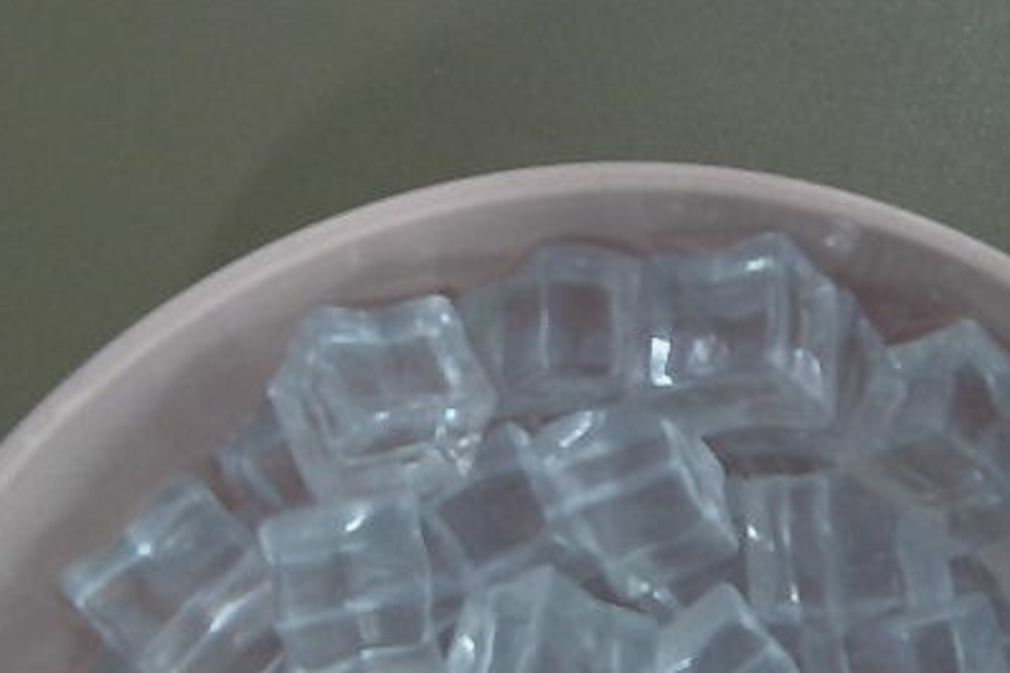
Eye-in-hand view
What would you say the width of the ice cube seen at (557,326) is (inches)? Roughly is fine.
Width-wise, the ice cube seen at (557,326) comes in at 1 in.
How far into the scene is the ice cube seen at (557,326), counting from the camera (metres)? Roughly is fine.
From the viewpoint of this photo, the ice cube seen at (557,326) is 0.17 m away.
